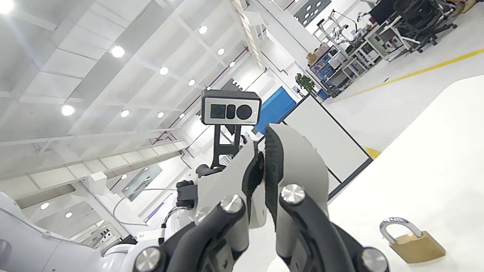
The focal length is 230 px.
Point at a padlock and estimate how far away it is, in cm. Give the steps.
Position in the image: (411, 242)
Edge pixels: (386, 218), (430, 260)
Size in the image = √((430 − 386)² + (260 − 218)²) = 61 px
Physical size ≈ 6.3 cm
Distance = focal length × physical size ÷ size in the image = 230 × 6.3 ÷ 61 = 23.8 cm
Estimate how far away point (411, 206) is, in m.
0.318
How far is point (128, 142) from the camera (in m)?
5.671
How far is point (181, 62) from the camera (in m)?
5.222
